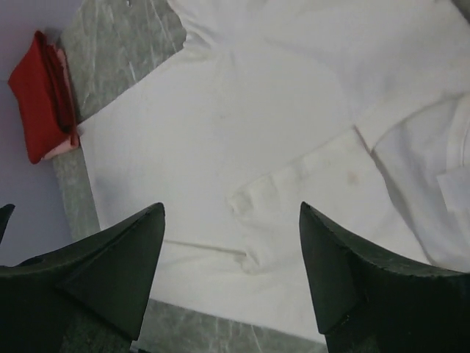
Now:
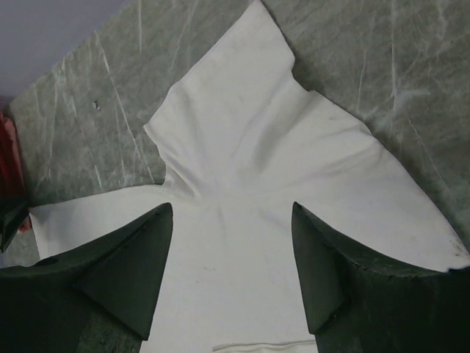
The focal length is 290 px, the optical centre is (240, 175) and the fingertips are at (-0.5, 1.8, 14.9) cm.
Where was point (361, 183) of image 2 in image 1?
out of view
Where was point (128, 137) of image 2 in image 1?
[155, 22]
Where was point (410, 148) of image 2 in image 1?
out of view
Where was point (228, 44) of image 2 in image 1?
out of view
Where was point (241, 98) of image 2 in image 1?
out of view
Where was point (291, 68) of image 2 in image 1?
out of view
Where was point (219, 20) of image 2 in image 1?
out of view
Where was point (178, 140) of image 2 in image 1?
[195, 2]
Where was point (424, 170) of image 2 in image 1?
out of view
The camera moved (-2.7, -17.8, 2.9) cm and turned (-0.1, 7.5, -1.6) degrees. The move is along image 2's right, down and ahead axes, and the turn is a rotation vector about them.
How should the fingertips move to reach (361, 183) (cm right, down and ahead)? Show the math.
Same point in image 1: out of view, so can't triangulate
Depth by eye ≈ 22.2 cm
Right of the camera = (x − centre x) × depth ÷ focal length = (361 − 240) × 22.2 ÷ 290 = 9.3 cm
Down from the camera = (y − centre y) × depth ÷ focal length = (183 − 175) × 22.2 ÷ 290 = 0.6 cm
Offset = (right, down, depth) − fingertips = (9.3, 0.6, 22.2) − (-0.5, 1.8, 14.9) = (9.8, -1.2, 7.3) cm
Between the fingers? no
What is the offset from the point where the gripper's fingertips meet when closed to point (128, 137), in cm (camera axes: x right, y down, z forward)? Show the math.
Same point in image 1: (155, 22)
Lens distortion: small
With the camera's turn undone = (155, 22) rotated by (0.1, -7.5, 1.6) degrees = (116, 11)
Parallax in y = 11 − 137 = -126 px
Pixels from centre = 11 − 175 = -164 px
Depth = (focal length × move down − pixels from centre × move ahead) ÷ parallax = (290 × (-17.8) − (-164) × 2.9) ÷ (-126) = (-5162 − (-475.6)) ÷ (-126) = -4686.4 ÷ (-126) = 37.2 cm
Right of the camera ≈ -14.5 cm
Down from the camera ≈ -4.8 cm
Offset = (right, down, depth) − fingertips = (-14.5, -4.8, 37.2) − (-0.5, 1.8, 14.9) = (-14.0, -6.6, 22.3) cm
Between the fingers? no
